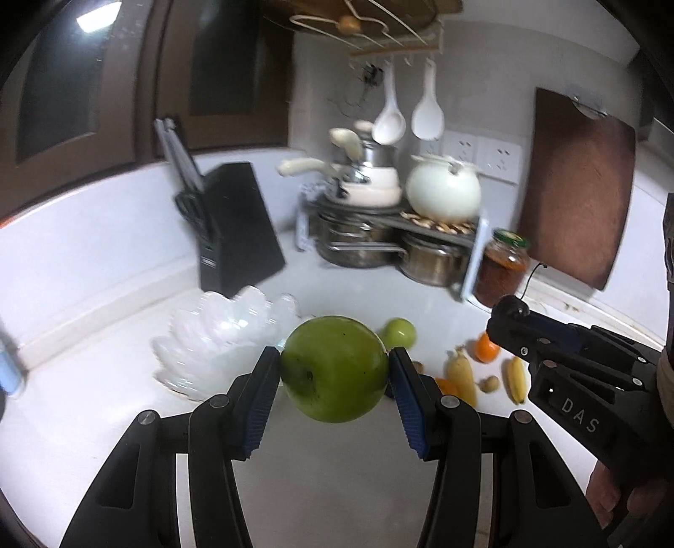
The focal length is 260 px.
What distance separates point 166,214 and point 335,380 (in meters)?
0.452

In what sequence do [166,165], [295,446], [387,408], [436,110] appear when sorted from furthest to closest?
1. [436,110]
2. [166,165]
3. [387,408]
4. [295,446]

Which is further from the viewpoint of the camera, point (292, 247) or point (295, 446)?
point (292, 247)

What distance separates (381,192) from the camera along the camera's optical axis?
1.633 feet

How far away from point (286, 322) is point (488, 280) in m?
0.374

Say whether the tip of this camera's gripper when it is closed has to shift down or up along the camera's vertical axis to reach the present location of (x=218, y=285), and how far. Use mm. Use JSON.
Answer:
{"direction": "up", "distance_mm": 37}

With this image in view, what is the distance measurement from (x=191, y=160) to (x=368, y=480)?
437 millimetres

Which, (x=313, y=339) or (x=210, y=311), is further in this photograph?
(x=210, y=311)

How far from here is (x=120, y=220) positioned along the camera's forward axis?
318mm

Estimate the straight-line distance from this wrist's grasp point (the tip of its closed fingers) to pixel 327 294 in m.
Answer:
0.347

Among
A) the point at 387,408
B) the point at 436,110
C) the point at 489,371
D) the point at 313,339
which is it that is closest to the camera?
the point at 313,339

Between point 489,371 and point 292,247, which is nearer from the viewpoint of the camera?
point 489,371

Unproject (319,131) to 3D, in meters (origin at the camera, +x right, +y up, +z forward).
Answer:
(-0.038, 0.396, 0.578)

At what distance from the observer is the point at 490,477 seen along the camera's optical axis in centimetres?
17.3

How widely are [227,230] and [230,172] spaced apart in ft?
0.308

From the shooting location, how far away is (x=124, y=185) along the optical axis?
0.300 m

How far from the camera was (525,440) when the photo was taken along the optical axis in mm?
49

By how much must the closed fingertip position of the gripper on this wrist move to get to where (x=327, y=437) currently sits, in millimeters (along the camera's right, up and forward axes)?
(-6, -120, 103)

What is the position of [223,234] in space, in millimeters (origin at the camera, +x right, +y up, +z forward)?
(-176, 83, 382)

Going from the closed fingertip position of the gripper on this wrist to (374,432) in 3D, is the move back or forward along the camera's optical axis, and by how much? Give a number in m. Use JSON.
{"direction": "forward", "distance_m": 0.109}

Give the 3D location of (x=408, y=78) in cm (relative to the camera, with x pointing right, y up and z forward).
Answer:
(16.7, 46.2, 41.9)

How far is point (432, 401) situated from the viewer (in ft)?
0.246

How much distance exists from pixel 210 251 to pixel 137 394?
26.0 centimetres

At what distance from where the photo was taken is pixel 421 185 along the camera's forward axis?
45.0 cm

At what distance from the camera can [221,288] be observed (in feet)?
1.374

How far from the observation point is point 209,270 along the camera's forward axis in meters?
0.421

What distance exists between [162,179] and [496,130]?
0.684 meters
